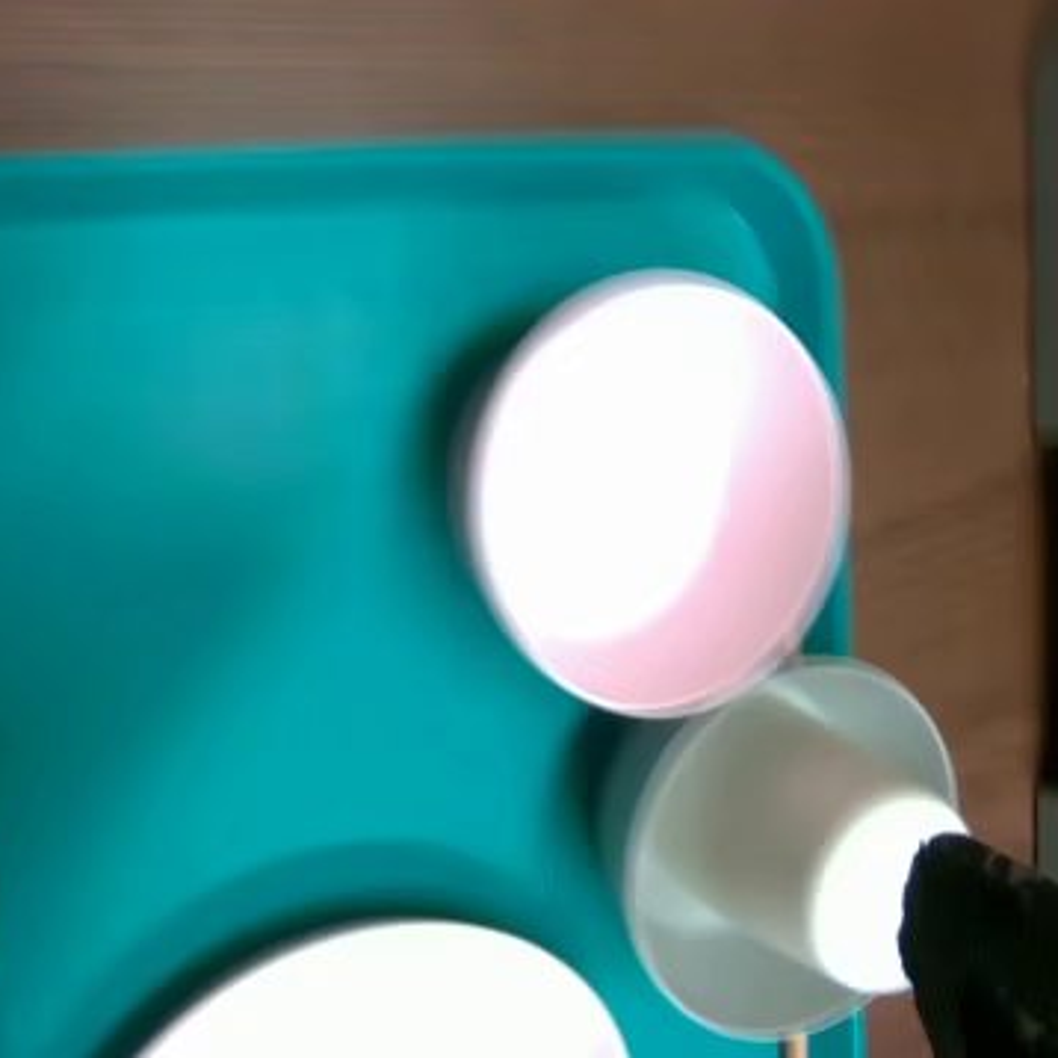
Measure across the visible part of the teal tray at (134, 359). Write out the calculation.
Actual size ≈ 22.3 cm
Edge pixels: (304, 152), (304, 929)
Size in the image = 929 − 152 = 777 px
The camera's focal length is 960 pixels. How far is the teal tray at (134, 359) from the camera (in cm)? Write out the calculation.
Distance from the camera = focal length × actual size / size in the image = 960 × 22.3 / 777 = 27.6 cm
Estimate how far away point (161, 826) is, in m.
0.269
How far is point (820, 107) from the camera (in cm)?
32.7
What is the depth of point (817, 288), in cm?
32.0
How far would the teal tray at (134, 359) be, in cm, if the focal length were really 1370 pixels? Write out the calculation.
Distance from the camera = focal length × actual size / size in the image = 1370 × 22.3 / 777 = 39.3 cm
